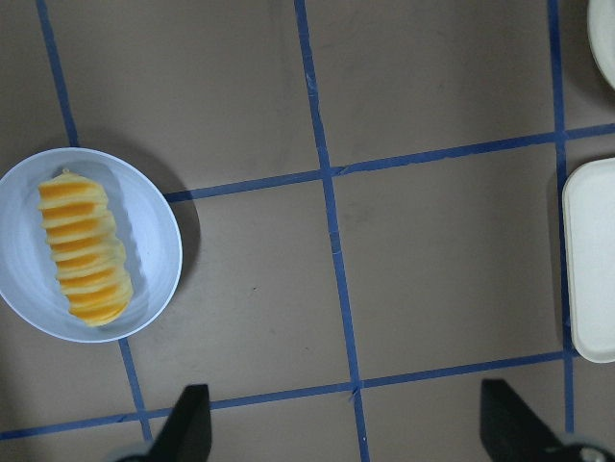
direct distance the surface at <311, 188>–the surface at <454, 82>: 6.9 in
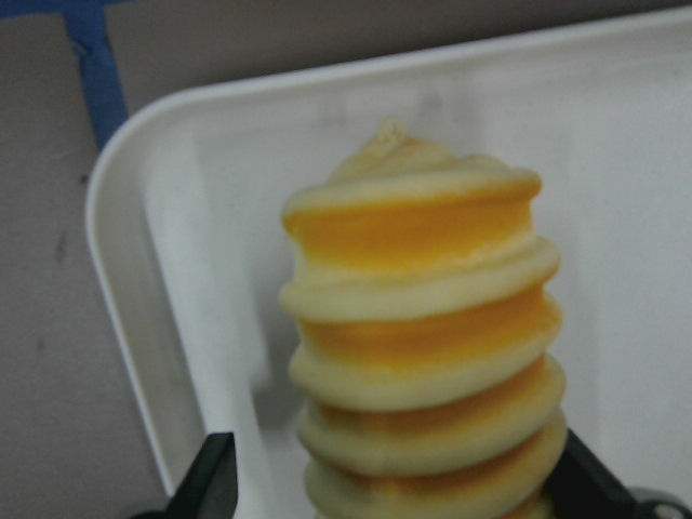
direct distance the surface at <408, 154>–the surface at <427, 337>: 1.7 in
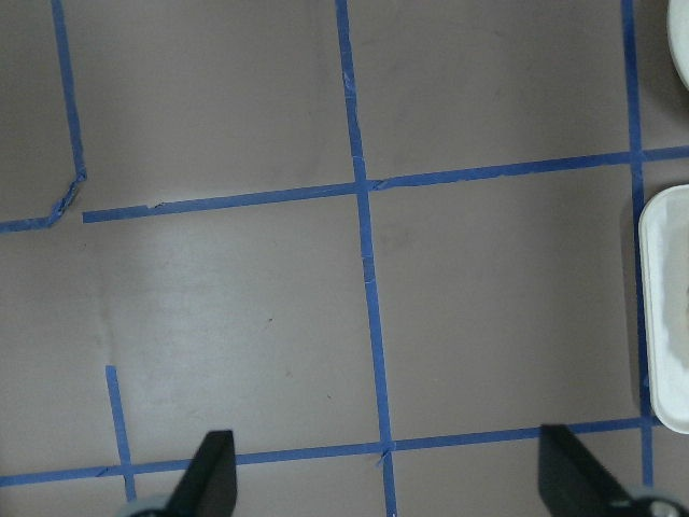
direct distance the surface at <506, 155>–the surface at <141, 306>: 13.8 in
